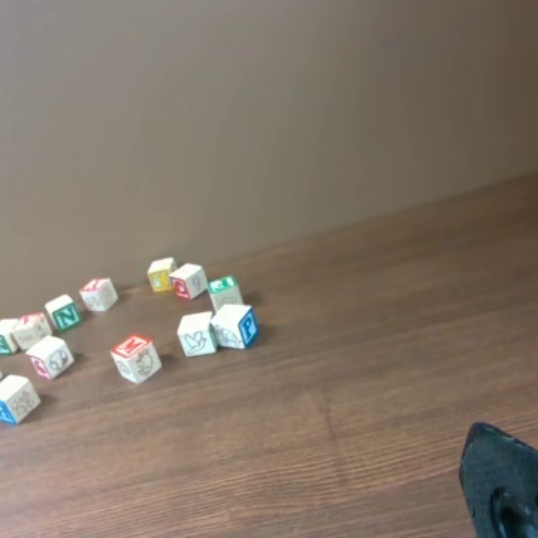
Measuring each object's horizontal distance from the right edge of the image, which is closer, the white-and-green cube at pixel (x=224, y=289) or the airplane cube at pixel (x=12, y=396)?
1) the airplane cube
2) the white-and-green cube
2)
Which side of the gripper, right or left, faces away from the airplane cube at pixel (x=12, y=396) in the camera image?
1) right
2) left
1)
